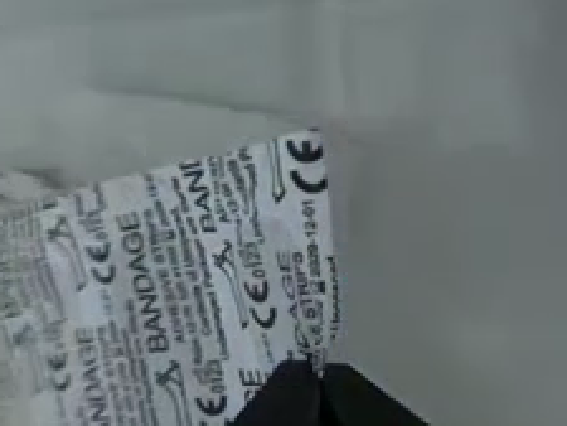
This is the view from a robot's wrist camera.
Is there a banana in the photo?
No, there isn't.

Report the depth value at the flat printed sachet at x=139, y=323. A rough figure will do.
13 centimetres

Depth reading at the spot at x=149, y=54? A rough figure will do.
15 centimetres

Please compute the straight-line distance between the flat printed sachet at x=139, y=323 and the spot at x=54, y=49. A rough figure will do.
6 centimetres

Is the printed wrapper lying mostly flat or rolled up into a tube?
Mostly flat

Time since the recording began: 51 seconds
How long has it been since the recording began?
51 seconds

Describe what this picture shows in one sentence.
A white bandage wrapper covered in dark printing lies on a plain greyish surface, with the dark tips of a gripper at its lower edge.

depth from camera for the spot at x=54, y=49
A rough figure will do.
16 centimetres

